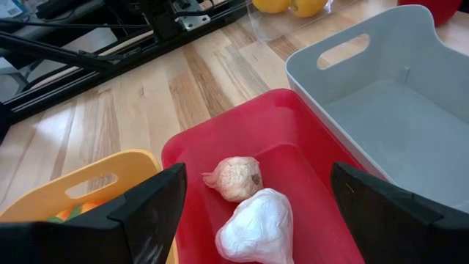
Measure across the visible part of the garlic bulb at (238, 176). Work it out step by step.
True size ≈ 4.3 cm
Opposite edges: (217, 191), (258, 163)
Size in the image = √((258 − 217)² + (191 − 163)²) = 50 px
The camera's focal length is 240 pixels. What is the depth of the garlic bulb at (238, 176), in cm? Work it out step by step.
Depth = focal length × true size / size in the image = 240 × 4.3 / 50 = 20.6 cm
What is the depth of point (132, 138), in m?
0.330
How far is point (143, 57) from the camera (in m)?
0.457
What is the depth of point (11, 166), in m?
0.365
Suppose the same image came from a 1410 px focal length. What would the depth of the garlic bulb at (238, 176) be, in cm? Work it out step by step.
Depth = focal length × true size / size in the image = 1410 × 4.3 / 50 = 121.3 cm
